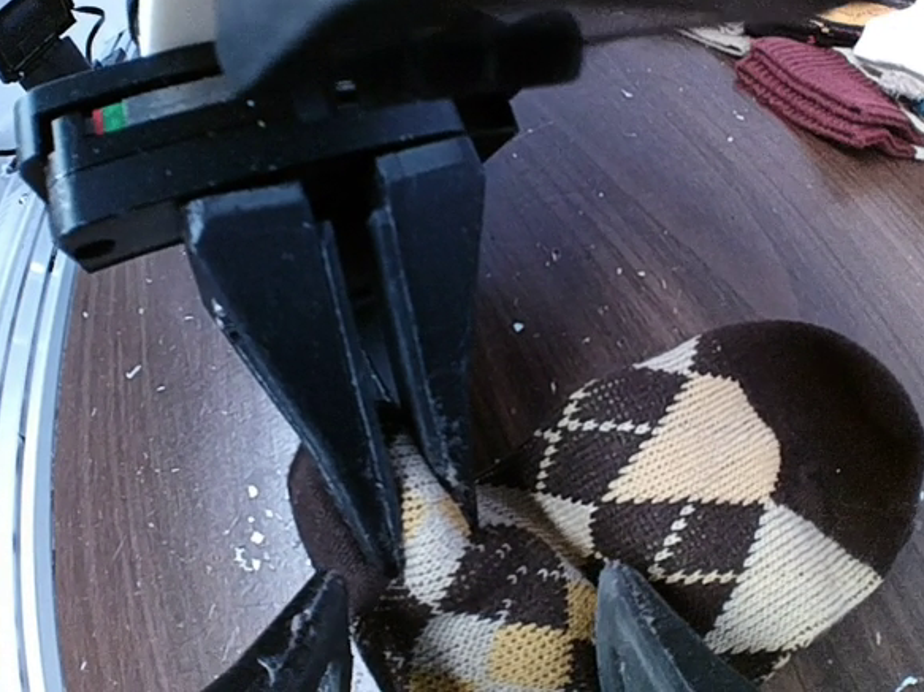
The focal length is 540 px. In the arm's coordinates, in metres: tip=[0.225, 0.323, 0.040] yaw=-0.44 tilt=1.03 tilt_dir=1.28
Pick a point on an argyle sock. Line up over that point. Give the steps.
Argyle sock: at (740, 466)
Going straight down, the gripper lands at: (474, 596)
Gap right in the picture ≈ 0.055 m
Gap up in the picture ≈ 0.020 m
Picture right, in the arm's axes = (cos(yaw), sin(yaw)) = (cos(-0.44), sin(-0.44)) = (0.905, -0.426)
Picture up, in the arm's axes = (-sin(yaw), cos(yaw)) = (0.426, 0.905)
Move = gap right · picture right + gap up · picture up = 0.055 · (0.905, -0.426) + 0.020 · (0.426, 0.905) = (0.058, -0.005) m
Target = tip + move = (0.225, 0.323) + (0.058, -0.005) = (0.283, 0.318) m
Distance to move = √(0.058² + (-0.005)²) = 0.058 m
Lined up before the move (within 0.02 m)? 0.058 ≥ 0.02, so no
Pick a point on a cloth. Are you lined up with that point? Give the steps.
Cloth: at (801, 81)
Going straight down, the gripper lands at: (474, 596)
Gap right in the picture ≈ 0.130 m
Gap up in the picture ≈ 0.160 m
Picture right, in the arm's axes = (cos(yaw), sin(yaw)) = (cos(-0.44), sin(-0.44)) = (0.905, -0.426)
Picture up, in the arm's axes = (-sin(yaw), cos(yaw)) = (0.426, 0.905)
Move = gap right · picture right + gap up · picture up = 0.130 · (0.905, -0.426) + 0.160 · (0.426, 0.905) = (0.186, 0.089) m
Target = tip + move = (0.225, 0.323) + (0.186, 0.089) = (0.411, 0.412) m
Distance to move = √(0.186² + 0.089²) = 0.206 m
Lined up (within 0.02 m)? 0.206 ≥ 0.02, so no
